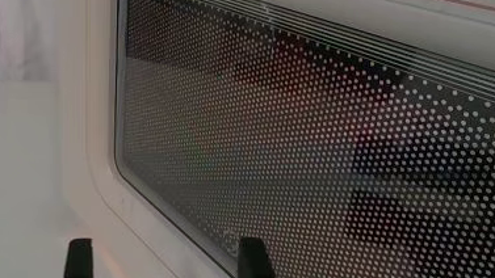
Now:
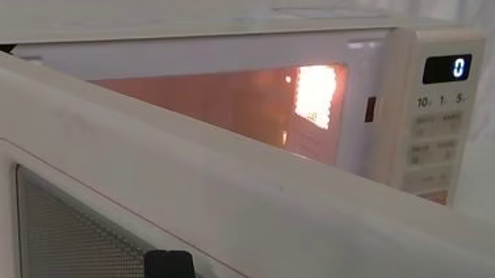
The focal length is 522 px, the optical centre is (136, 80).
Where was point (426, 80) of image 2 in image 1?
out of view
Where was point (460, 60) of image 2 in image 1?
out of view
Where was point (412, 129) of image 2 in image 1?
out of view
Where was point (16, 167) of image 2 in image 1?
out of view
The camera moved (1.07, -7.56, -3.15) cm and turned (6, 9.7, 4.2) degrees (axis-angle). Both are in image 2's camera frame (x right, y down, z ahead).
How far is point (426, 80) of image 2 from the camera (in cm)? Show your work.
Same point in image 1: out of view, so can't triangulate
Estimated depth ≈ 43.3 cm
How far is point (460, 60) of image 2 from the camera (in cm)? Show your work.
Same point in image 1: out of view, so can't triangulate
Estimated depth ≈ 44.0 cm
